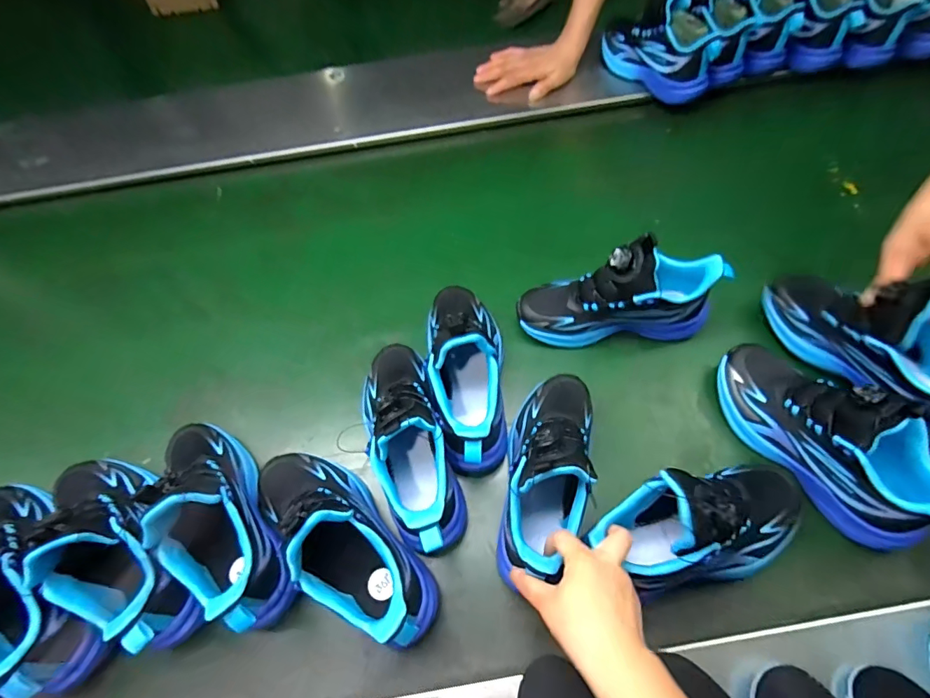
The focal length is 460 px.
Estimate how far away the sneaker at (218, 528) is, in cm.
45.0
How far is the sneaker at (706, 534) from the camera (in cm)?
41.0
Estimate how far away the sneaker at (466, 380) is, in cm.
51.2
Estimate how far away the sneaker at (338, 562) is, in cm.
43.6
